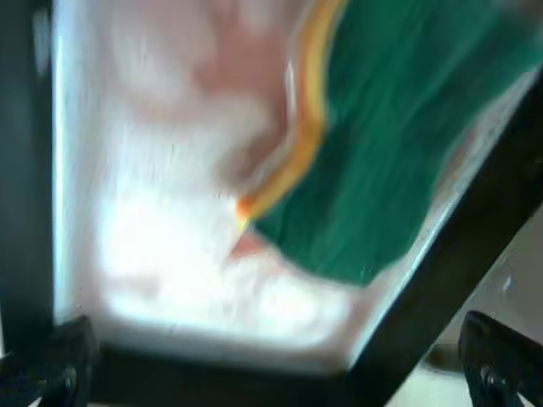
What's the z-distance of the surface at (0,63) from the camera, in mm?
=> 134 millimeters.
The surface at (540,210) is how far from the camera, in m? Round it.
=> 0.18 meters.
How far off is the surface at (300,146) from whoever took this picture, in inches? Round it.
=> Around 6 inches.
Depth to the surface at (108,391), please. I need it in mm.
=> Estimated at 197 millimeters.
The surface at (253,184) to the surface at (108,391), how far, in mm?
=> approx 139 millimeters
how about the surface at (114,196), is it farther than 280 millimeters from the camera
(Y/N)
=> N
